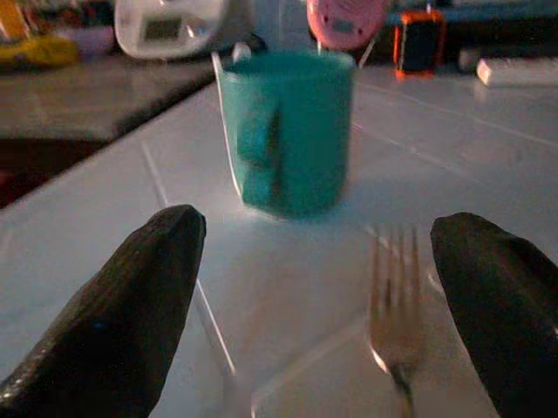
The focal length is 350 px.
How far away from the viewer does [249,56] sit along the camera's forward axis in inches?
8.73

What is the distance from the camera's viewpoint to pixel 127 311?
0.061 meters

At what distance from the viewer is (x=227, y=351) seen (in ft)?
0.469

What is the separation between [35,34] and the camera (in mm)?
953

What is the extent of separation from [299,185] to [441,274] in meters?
0.113

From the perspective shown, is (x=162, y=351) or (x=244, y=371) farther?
(x=244, y=371)

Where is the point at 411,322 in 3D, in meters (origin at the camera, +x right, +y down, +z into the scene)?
(0.055, 0.050, 0.147)

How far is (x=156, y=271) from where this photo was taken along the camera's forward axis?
7.1 cm

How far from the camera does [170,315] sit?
0.076m

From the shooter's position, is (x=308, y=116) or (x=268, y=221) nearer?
(x=308, y=116)

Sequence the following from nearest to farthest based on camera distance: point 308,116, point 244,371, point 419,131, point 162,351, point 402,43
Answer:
point 162,351, point 244,371, point 308,116, point 419,131, point 402,43

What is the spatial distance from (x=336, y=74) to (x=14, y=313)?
194 mm

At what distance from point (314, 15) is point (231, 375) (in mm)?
533

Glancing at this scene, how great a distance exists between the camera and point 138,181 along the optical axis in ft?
0.917

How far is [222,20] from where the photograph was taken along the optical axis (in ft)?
2.403

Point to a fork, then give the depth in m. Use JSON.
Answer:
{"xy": [395, 304], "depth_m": 0.156}

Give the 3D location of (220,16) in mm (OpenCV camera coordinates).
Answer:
(-120, -382, 717)

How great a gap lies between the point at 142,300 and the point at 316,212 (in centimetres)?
16.2
